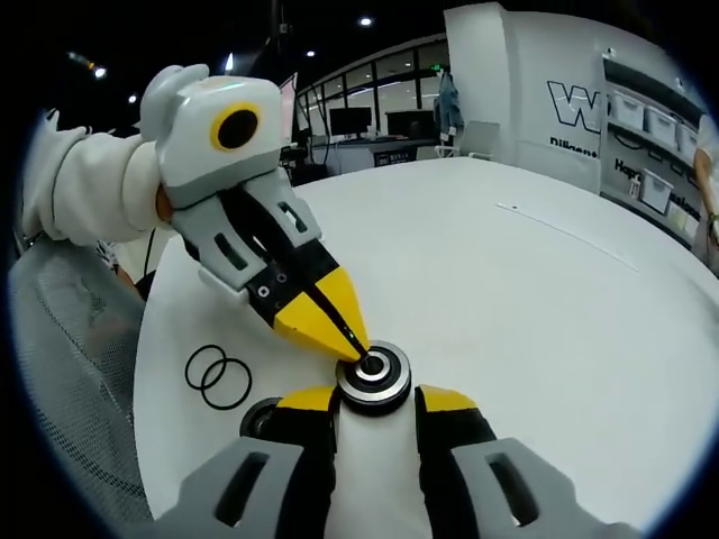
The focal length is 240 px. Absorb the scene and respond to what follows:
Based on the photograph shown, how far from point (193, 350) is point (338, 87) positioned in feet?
18.045

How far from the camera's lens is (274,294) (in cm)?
11.2

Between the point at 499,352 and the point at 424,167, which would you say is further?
the point at 424,167

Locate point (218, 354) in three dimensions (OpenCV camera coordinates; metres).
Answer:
(-0.123, 0.063, 0.158)

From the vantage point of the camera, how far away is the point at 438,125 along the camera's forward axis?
2.058 meters

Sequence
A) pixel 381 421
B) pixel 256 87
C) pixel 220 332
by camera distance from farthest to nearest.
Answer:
pixel 220 332 → pixel 381 421 → pixel 256 87

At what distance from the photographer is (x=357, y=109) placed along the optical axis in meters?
2.250

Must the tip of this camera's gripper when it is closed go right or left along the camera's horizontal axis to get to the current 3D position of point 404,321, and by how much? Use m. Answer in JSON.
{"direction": "right", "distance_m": 0.023}

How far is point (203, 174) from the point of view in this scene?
82mm

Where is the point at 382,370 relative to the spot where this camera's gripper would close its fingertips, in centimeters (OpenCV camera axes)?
(0.3, -1.1, -0.4)

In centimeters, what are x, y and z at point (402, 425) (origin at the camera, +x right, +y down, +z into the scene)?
(1.8, 8.1, 11.1)

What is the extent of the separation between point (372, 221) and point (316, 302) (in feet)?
0.771

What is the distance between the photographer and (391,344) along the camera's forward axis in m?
0.134

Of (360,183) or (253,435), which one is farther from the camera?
(360,183)

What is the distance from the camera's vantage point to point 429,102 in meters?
2.820

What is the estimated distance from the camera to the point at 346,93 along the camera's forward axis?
3.806 meters

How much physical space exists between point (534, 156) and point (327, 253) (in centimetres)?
110.9

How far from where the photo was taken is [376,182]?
0.545 meters

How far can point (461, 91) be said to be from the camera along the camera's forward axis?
1.732 meters

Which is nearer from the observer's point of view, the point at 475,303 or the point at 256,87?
the point at 256,87

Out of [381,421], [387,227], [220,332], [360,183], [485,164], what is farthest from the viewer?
[485,164]

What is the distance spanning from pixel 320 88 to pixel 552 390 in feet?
19.649

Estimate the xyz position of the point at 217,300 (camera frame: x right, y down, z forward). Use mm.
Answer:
(-162, 26, 216)

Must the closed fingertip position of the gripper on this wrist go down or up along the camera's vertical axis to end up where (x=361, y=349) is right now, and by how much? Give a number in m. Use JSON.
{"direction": "up", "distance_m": 0.022}

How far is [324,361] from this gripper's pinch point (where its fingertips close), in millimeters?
45

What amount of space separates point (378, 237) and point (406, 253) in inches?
2.10

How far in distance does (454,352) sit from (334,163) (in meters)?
2.633
